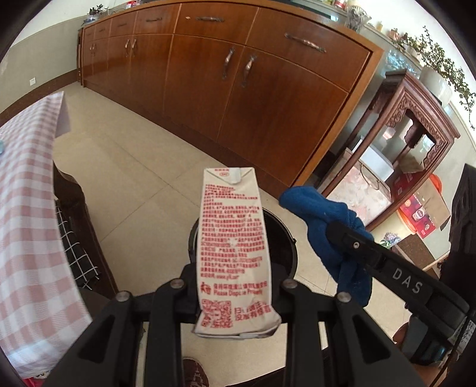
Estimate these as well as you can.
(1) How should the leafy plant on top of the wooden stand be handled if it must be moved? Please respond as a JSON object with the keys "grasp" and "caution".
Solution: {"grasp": "Hold the container at its base and keep it upright.", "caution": "Avoid pulling or crushing the leaves, and do not tip the stand."}
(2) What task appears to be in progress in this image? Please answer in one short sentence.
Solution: A printed, carton-like item appears to be being placed into a round black container on the floor.
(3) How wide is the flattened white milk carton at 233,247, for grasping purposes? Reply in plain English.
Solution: I'd estimate 1.3 in.
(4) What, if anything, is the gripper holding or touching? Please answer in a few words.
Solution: A whitish, carton-like item with printed text
